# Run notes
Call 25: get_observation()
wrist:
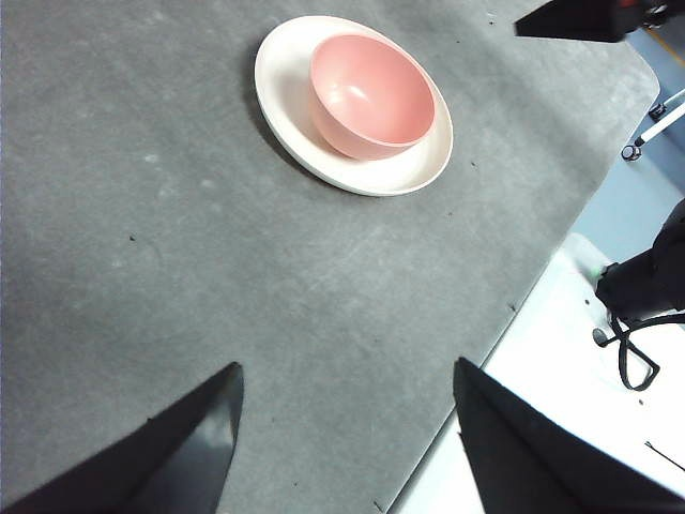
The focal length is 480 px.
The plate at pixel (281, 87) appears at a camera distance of 0.450 metres.
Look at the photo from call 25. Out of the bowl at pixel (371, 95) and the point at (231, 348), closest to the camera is the point at (231, 348).
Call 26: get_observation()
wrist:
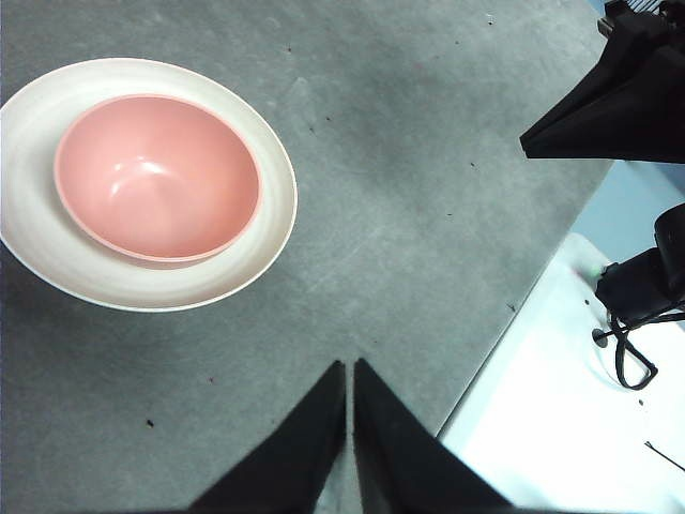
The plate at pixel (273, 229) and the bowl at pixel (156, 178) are 0.099 metres apart.
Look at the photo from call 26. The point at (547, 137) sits 0.276 metres from the camera.
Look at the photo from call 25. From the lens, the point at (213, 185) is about 0.380 metres away.
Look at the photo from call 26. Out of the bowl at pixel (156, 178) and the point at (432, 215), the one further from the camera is the point at (432, 215).
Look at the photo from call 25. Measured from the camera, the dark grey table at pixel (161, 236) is 0.345 metres away.
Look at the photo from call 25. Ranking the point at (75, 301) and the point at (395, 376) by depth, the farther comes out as the point at (395, 376).
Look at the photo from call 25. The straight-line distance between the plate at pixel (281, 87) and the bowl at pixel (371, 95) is 0.089 metres.
